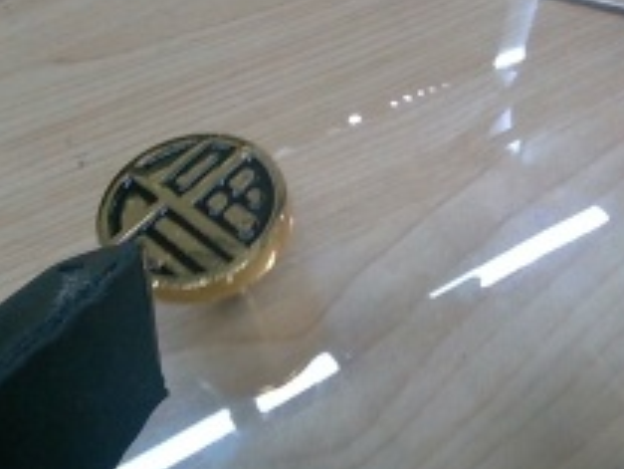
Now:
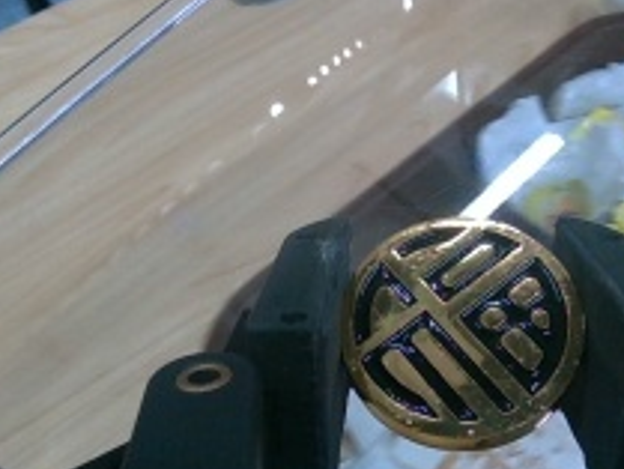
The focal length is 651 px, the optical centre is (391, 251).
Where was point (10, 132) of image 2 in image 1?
out of view
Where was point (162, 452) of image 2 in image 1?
on the gripper
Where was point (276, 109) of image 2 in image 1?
out of view
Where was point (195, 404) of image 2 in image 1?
on the gripper
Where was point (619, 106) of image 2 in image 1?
out of view
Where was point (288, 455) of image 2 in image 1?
on the gripper
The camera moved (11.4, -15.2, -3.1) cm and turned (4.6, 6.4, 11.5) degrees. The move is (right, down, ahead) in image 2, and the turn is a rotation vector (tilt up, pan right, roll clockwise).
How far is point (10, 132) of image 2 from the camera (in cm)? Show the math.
Same point in image 1: out of view, so can't triangulate
Depth by eye ≈ 34.4 cm
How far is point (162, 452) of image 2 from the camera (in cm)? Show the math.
Same point in image 1: it moves with the camera, so can't triangulate
Depth by eye ≈ 6.0 cm
